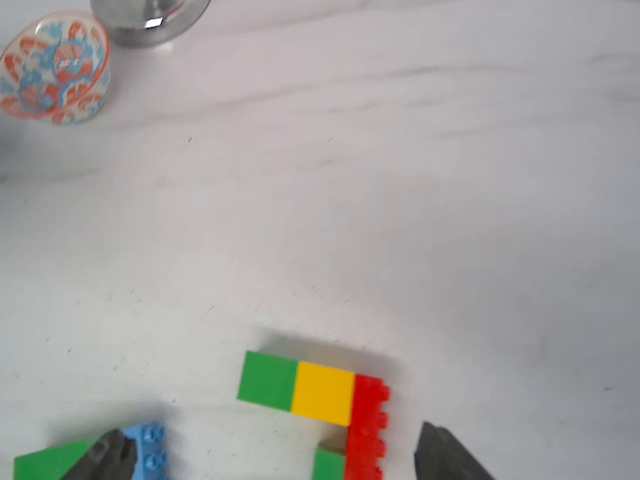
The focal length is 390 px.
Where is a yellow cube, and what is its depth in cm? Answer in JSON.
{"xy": [322, 386], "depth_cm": 26.5}
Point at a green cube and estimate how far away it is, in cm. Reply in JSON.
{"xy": [42, 467], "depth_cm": 27.2}
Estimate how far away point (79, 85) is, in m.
0.43
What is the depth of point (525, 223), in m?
0.32
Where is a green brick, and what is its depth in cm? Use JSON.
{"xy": [268, 377], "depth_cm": 27.2}
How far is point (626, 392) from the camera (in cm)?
26.5
